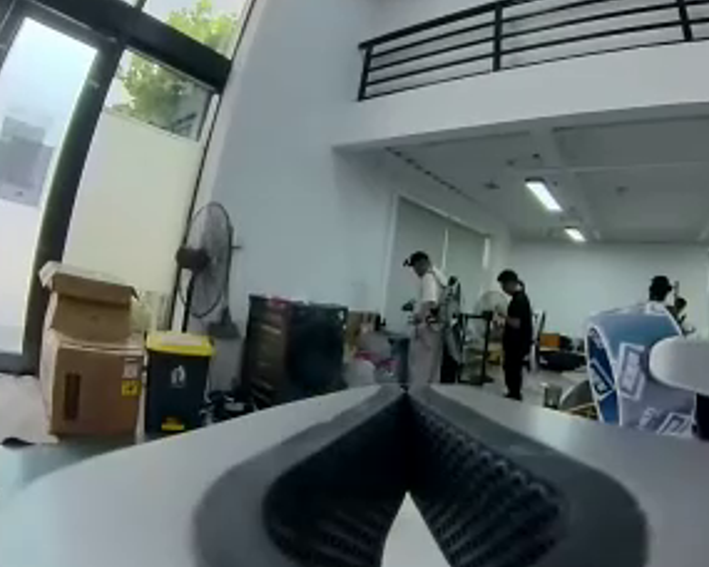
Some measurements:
Checking: how far is pixel (309, 13) from my camera right now? Round it. ~305 cm
From this vantage point, how far off is pixel (187, 212)? Round it. ~288 cm
Need the camera-distance difference: pixel (374, 356) minus pixel (337, 354). Round it. ~77 cm
What depth does the camera see pixel (250, 83) at? Round it. ~280 cm
i need the depth for pixel (165, 63)
Round it. ~247 cm
